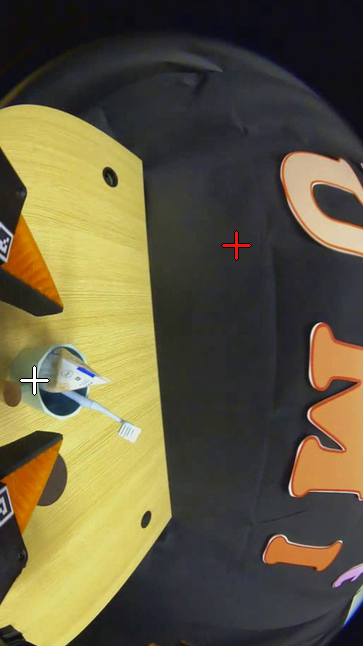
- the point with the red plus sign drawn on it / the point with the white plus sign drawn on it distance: 397 millimeters
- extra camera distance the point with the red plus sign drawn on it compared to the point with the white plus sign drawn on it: 228 millimeters
